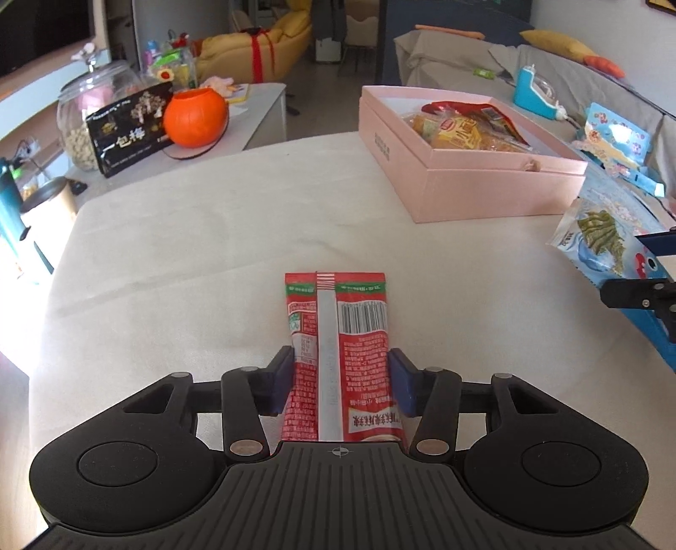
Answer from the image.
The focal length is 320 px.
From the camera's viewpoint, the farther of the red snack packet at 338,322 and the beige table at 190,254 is the beige table.
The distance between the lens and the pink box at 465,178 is 22.2 cm.
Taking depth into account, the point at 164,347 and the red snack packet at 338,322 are 10.6 cm apart.
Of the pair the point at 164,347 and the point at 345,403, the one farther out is the point at 164,347.
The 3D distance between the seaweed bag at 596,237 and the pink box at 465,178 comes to 11.1 cm.
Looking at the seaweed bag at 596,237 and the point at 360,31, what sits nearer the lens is the seaweed bag at 596,237.
